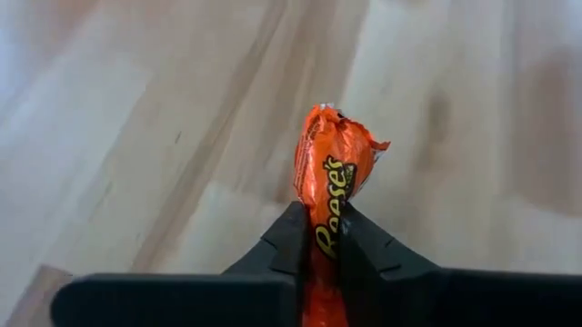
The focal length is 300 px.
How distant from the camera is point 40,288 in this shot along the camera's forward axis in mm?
105

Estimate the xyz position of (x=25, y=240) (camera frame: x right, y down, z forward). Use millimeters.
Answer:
(-100, 28, 109)

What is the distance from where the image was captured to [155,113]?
134 millimetres

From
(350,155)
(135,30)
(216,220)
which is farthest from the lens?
(135,30)

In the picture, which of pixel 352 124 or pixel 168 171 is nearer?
pixel 352 124

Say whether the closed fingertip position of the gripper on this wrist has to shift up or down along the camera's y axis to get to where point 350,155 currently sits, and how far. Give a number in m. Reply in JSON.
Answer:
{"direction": "up", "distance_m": 0.022}

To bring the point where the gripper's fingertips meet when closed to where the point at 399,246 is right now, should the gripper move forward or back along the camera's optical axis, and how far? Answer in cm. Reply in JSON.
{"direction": "back", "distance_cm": 3.8}

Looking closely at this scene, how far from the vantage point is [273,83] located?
0.489 feet

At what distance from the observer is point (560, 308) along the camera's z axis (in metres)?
0.036

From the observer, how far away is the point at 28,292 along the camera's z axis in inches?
4.09

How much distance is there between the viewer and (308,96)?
149mm

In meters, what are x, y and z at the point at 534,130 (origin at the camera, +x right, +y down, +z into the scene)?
(0.136, -0.020, 0.164)

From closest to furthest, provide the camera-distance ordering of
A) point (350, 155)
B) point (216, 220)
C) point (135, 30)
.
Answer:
1. point (350, 155)
2. point (216, 220)
3. point (135, 30)

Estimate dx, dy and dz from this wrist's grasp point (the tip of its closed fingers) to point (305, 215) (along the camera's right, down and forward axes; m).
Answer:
(-0.006, -0.004, -0.018)

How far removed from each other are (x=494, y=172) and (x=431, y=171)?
0.036 meters

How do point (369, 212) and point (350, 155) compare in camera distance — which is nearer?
point (350, 155)

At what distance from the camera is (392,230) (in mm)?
132

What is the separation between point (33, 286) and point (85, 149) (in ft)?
0.178

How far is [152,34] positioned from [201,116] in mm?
54

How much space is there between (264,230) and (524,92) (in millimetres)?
172

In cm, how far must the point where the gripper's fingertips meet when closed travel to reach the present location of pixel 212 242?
4.5

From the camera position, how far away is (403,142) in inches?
5.85

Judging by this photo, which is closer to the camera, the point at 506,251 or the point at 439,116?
the point at 506,251

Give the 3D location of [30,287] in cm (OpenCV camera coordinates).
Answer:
(-9.4, 4.4, 10.5)

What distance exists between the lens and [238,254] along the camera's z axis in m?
0.119

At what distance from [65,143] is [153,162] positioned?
37 millimetres

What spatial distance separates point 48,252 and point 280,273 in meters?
0.103
